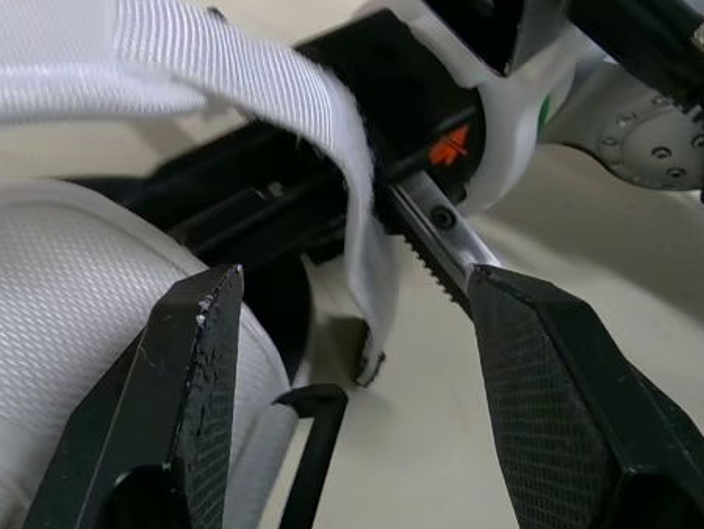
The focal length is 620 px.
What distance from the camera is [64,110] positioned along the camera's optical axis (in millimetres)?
81

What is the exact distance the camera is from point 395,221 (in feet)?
0.468

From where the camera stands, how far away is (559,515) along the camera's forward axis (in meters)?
0.072

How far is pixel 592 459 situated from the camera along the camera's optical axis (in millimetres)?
64

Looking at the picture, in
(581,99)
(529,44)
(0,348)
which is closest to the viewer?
(0,348)

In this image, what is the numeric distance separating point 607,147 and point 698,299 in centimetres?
7.8

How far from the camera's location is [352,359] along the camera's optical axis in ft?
0.573

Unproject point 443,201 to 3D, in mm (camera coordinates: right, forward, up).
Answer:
(20, 139, 14)

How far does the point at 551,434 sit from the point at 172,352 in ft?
0.147

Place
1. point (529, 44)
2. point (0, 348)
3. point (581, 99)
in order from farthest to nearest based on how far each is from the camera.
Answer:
point (581, 99), point (529, 44), point (0, 348)

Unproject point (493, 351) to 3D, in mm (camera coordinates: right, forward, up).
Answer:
(23, 102, -14)

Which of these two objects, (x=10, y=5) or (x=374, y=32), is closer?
(x=10, y=5)

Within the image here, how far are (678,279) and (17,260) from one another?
23.7 centimetres

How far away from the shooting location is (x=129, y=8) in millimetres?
92

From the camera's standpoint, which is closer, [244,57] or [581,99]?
[244,57]

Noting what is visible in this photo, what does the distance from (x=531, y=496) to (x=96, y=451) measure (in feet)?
0.175

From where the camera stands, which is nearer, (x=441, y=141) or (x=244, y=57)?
(x=244, y=57)

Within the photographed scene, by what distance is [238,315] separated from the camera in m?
0.108

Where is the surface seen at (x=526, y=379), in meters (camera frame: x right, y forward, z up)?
(0.022, 0.081, -0.015)

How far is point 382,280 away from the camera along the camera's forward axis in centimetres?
15.3

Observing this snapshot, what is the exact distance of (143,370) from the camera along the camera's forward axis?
0.068 meters

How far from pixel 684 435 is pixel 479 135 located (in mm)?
101

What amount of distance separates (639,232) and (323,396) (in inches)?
7.42
